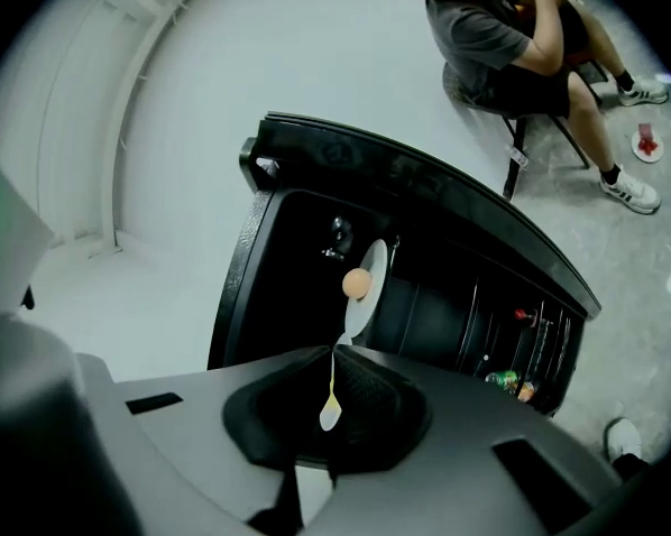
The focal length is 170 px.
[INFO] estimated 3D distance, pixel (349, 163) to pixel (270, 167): 10.0 centimeters
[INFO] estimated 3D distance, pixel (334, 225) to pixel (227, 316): 17.2 centimeters
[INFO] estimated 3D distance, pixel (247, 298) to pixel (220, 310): 3.6 centimeters
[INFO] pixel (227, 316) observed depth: 16.5 centimeters
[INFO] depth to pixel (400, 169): 14.5 centimeters
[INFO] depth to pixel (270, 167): 18.2 centimeters
